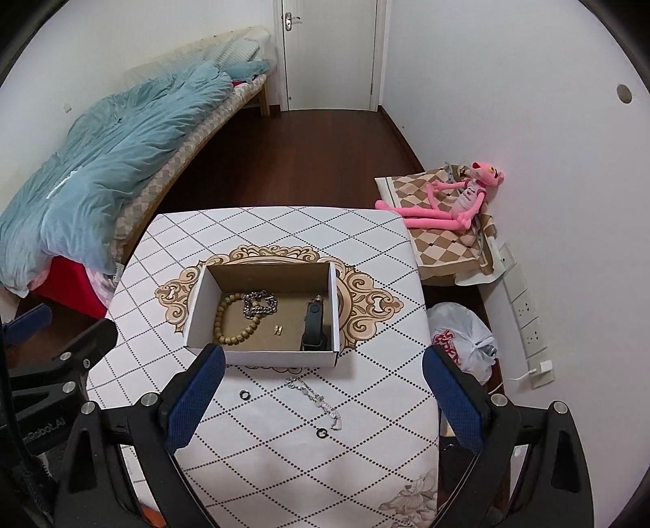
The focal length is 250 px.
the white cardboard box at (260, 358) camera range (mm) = 269
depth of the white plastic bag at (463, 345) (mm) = 573
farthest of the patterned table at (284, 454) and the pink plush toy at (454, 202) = pink plush toy
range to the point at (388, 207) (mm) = 787
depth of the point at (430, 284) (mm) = 749
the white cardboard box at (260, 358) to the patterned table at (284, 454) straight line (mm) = 126
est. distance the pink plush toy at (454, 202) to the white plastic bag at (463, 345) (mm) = 473
